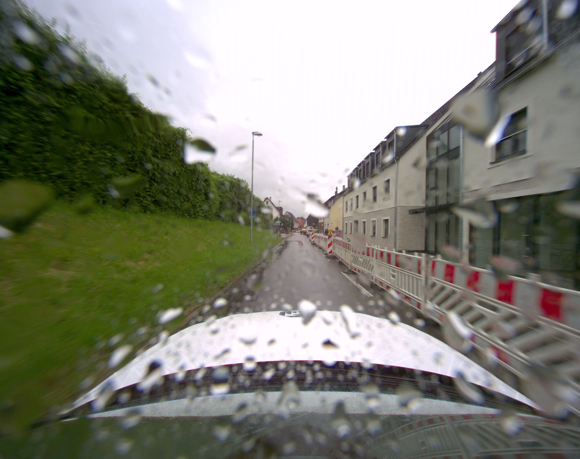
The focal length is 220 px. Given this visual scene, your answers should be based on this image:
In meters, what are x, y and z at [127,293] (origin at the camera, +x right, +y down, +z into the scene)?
(-2.82, 1.09, 3.69)

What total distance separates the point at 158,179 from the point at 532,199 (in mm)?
14026

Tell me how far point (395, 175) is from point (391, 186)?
80 cm

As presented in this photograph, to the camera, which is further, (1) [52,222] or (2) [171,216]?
(2) [171,216]

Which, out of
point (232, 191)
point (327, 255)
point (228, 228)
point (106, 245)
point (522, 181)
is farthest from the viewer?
point (232, 191)

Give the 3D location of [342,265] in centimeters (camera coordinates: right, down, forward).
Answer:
(214, 163, 969)

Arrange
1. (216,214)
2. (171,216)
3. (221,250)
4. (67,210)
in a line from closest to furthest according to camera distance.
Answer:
(67,210) < (221,250) < (171,216) < (216,214)

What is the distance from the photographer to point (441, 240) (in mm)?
14008

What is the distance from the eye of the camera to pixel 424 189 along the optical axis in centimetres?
1397

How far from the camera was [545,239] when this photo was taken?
8.26 meters

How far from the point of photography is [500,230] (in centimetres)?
722

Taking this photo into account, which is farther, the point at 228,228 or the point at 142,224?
the point at 228,228

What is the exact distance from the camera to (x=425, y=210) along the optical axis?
549 inches

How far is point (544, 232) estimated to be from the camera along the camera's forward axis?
828cm

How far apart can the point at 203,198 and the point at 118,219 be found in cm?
737

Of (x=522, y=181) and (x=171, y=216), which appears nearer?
(x=522, y=181)

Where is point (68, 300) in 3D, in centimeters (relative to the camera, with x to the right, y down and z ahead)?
(-316, 100, 304)

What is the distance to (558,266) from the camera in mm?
8113

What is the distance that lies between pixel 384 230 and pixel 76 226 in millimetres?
16586

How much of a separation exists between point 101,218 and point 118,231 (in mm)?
531

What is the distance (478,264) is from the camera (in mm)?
8337

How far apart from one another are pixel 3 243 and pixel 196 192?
32.2ft

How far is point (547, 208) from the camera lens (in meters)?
8.24
